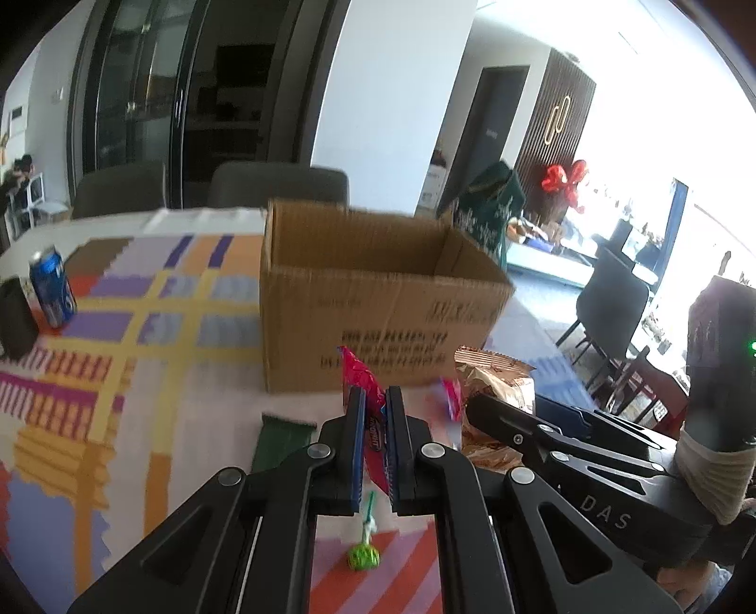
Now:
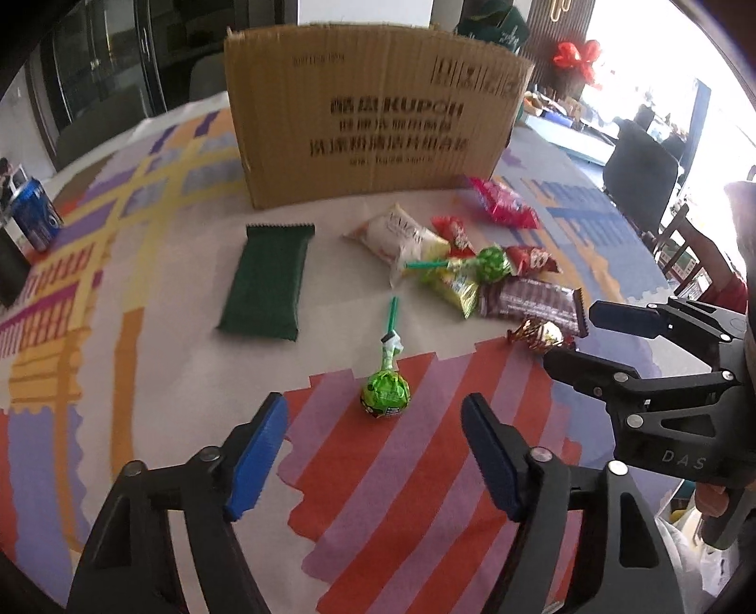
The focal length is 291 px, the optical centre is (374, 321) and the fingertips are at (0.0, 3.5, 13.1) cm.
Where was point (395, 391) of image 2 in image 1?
[370, 559]
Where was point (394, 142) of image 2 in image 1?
[386, 361]
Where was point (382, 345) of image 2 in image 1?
[362, 526]
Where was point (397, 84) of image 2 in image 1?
[398, 321]
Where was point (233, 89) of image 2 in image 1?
[267, 317]
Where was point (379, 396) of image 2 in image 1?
[360, 562]
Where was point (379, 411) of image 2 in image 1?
[359, 569]
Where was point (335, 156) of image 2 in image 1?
[339, 368]
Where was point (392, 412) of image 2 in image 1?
[367, 569]
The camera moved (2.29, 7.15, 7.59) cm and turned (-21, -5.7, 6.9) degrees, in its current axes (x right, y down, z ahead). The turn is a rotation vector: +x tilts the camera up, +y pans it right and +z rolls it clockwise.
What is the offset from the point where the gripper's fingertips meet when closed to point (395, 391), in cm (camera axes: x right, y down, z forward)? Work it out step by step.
Match in image 1: (370, 559)
Lens distortion: too large to triangulate
Estimated depth ≈ 13.4 cm
Right of the camera = (x - centre x) · depth / focal length = (395 - 374) · 13.4 / 291 = 1.0 cm
Down from the camera = (y - centre y) · depth / focal length = (391 - 321) · 13.4 / 291 = 3.2 cm
From the fingertips = (right, down, depth) - fingertips = (1.0, 3.2, 13.4) - (0.0, 3.5, 13.1) = (1.0, -0.3, 0.3) cm
Between the fingers? yes
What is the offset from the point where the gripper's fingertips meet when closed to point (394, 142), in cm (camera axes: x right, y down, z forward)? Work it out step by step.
Match in image 1: (386, 361)
Lens distortion: too large to triangulate
Estimated depth ≈ 19.4 cm
Right of the camera ≈ 1.5 cm
Down from the camera ≈ -13.8 cm
From the fingertips = (right, down, depth) - fingertips = (1.5, -13.8, 19.4) - (0.0, 3.5, 13.1) = (1.5, -17.3, 6.3) cm
Between the fingers? no
